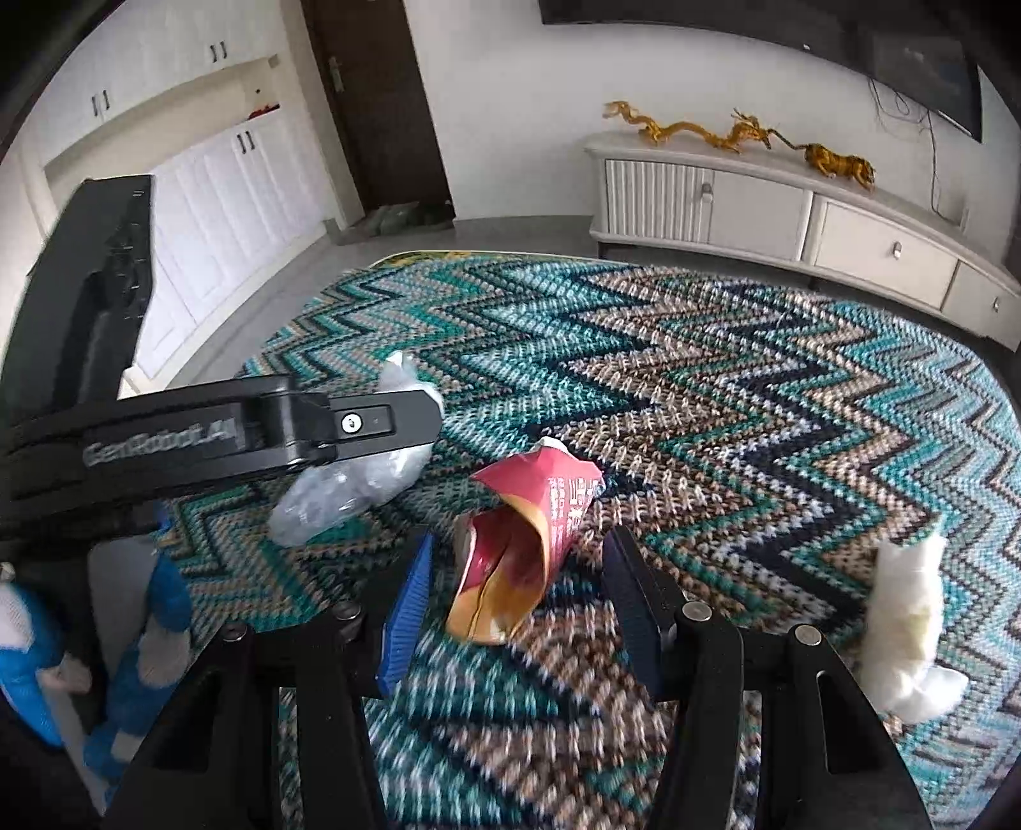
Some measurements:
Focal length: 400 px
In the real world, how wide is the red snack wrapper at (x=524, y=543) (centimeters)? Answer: 3.3 centimeters
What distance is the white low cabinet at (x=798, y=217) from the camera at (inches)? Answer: Depth: 28.9 inches.
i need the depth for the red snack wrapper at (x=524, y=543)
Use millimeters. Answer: Depth: 121 millimeters.
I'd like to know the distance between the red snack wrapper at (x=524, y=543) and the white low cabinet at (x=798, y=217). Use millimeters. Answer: They're about 1144 millimeters apart.
